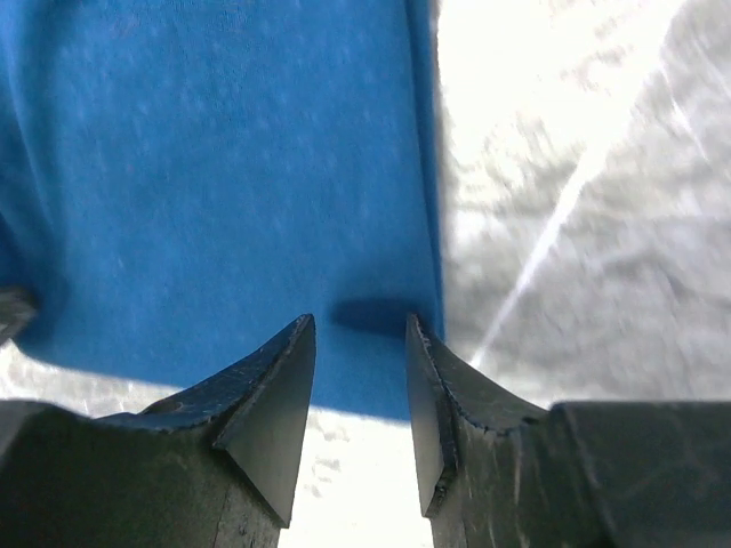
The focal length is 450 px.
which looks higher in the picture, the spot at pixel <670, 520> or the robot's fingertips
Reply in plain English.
In the picture, the robot's fingertips appear higher than the spot at pixel <670, 520>.
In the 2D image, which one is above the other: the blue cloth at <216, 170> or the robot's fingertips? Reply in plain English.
In the 2D image, the blue cloth at <216, 170> is above the robot's fingertips.
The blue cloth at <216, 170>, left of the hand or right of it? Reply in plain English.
I'm going with left.
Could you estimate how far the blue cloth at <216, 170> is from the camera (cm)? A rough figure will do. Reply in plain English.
It's roughly 16 centimetres from the lens.
